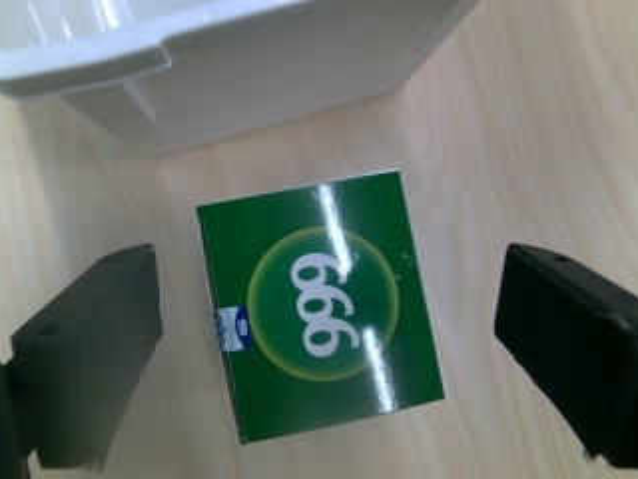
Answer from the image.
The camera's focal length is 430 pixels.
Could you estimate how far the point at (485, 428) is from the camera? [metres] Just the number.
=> 0.239
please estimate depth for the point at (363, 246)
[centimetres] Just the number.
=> 15.9
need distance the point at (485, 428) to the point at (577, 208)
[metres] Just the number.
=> 0.131
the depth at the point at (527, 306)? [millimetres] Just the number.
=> 93
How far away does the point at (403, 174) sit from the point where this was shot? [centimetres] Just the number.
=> 24.1
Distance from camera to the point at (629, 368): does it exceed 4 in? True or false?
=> False.
